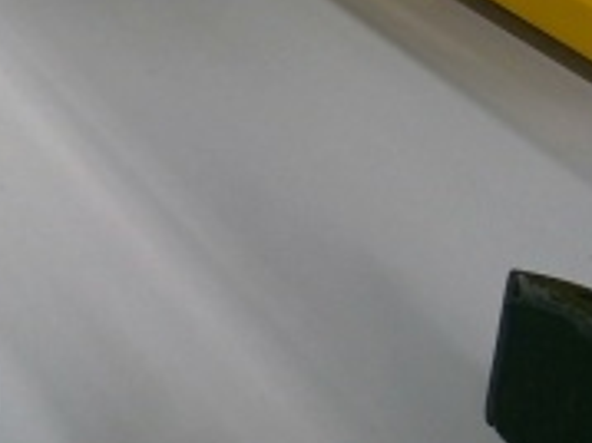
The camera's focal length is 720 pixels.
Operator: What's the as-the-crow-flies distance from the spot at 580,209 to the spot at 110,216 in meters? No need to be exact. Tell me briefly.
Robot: About 0.12 metres.
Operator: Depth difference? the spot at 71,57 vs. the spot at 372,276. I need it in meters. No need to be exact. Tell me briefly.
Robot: It's 0.04 metres deeper.
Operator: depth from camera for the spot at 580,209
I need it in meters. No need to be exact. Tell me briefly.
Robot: Approximately 0.20 metres.
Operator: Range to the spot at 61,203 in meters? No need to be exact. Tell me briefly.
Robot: Maybe 0.18 metres.
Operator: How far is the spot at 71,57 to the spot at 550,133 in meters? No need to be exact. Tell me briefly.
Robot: Looks like 0.14 metres.
